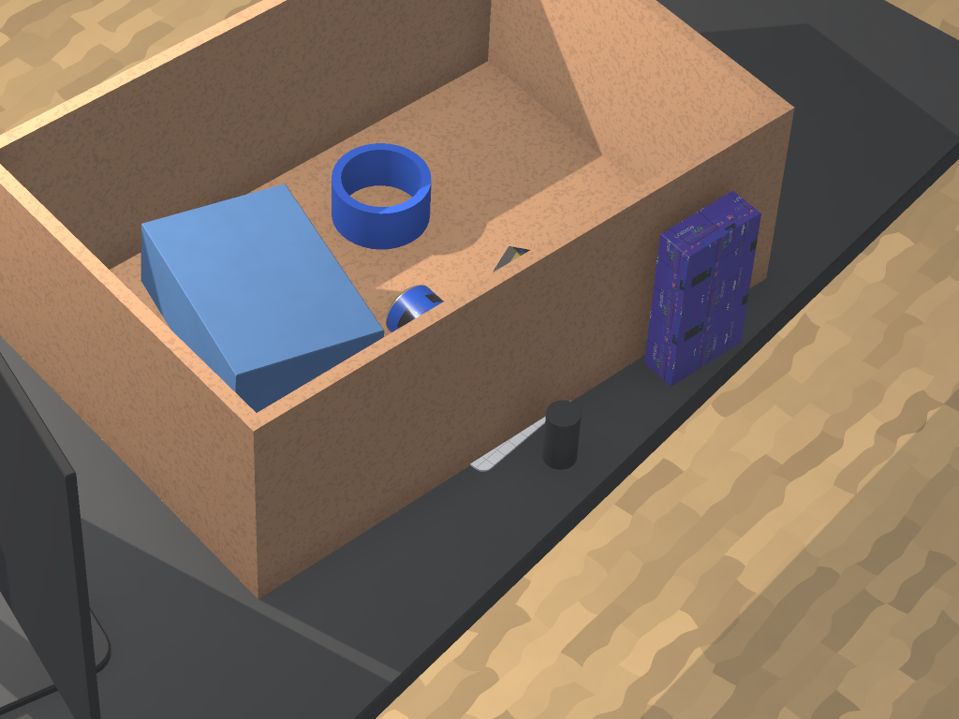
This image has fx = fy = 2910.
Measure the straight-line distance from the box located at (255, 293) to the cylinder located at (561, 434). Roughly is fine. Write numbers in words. One foot
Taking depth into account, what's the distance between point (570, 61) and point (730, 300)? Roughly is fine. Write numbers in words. One foot
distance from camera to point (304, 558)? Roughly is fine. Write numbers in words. Eight feet
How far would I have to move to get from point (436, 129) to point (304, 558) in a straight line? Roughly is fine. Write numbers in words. Two feet
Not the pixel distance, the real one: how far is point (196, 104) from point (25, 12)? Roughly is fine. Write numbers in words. Five feet
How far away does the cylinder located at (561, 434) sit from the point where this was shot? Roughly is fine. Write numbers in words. Eight feet
